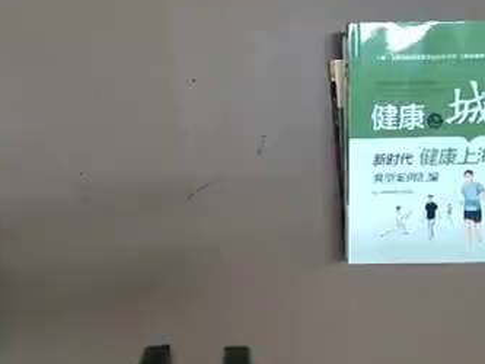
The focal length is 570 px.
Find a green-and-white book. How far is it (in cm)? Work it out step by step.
Position in the image: (436, 143)
Edges: (429, 20), (432, 262)
Size in the image = sqrt((432 - 429)^2 + (262 - 20)^2) = 242 px
Actual size: about 24.1 cm
Depth = focal length * actual size / size in the image = 570 * 24.1 / 242 = 56.8 cm
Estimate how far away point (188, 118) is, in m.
0.595
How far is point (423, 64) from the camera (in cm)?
55.2
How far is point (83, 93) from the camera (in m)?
0.593
